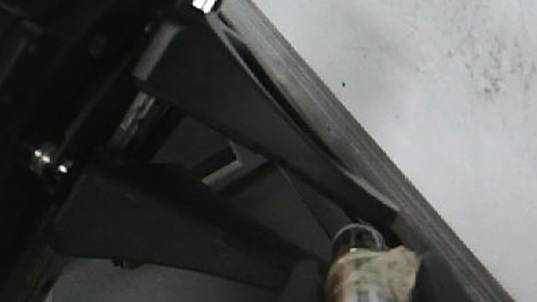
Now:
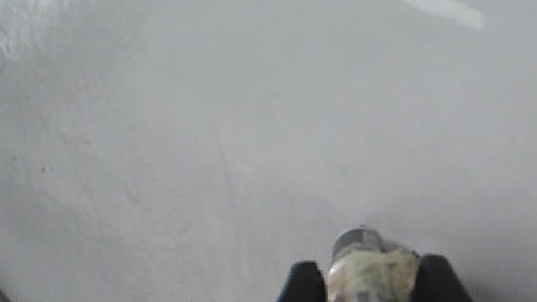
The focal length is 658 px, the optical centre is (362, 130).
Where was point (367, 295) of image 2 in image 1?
moved
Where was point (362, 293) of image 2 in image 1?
moved
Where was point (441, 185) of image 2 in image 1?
out of view
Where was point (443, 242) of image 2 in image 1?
out of view
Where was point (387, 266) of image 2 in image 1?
moved
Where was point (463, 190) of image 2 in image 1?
out of view
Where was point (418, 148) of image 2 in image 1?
out of view
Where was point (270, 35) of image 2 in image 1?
out of view
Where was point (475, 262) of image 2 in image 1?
out of view
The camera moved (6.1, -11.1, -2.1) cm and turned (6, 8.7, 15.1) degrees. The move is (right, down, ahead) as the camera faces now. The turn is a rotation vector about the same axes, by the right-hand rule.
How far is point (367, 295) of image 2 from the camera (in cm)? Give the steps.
In image 1: it moved, so can't triangulate
Depth by eye ≈ 11.2 cm
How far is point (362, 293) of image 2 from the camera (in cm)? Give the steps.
In image 1: it moved, so can't triangulate
Depth by eye ≈ 11.4 cm
